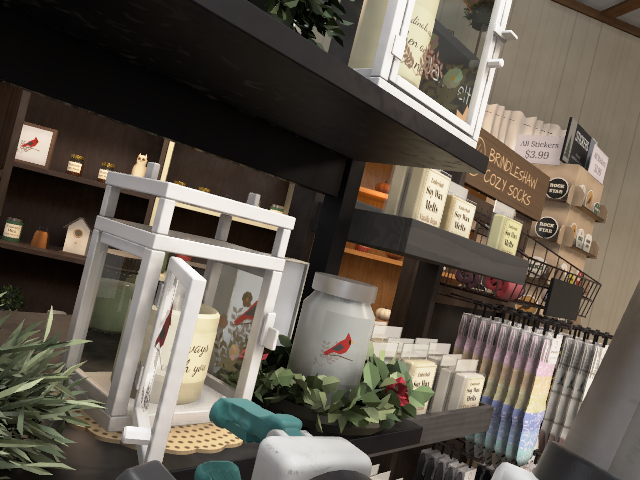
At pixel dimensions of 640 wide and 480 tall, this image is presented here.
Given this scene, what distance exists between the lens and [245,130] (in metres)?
0.624

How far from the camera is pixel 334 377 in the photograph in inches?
21.15

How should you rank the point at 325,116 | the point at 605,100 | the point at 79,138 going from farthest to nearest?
the point at 605,100, the point at 79,138, the point at 325,116

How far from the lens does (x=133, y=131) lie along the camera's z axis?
9.379ft

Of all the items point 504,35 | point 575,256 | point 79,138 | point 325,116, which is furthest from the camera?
point 79,138

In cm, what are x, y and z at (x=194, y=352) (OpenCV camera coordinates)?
(-10.5, 9.4, 46.5)

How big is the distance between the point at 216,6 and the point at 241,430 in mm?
248

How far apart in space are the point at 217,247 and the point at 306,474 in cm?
25.3

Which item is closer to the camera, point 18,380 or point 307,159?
point 18,380

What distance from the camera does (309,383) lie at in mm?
518

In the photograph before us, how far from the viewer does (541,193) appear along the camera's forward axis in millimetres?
1641

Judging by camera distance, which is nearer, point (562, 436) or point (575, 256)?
point (562, 436)

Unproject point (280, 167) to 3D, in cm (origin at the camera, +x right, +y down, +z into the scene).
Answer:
(-4.8, -8.8, 67.2)

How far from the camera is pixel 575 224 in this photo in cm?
177.4

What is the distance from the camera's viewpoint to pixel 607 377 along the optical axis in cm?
15.6

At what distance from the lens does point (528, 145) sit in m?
1.850

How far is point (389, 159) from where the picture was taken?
2.250ft

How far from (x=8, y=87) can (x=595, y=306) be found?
370.5 cm

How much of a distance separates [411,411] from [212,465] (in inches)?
12.80

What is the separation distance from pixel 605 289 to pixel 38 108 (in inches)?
145.21

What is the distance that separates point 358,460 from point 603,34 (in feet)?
13.888

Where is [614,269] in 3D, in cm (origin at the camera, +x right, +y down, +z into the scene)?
(205.2, 20.6, 387.6)
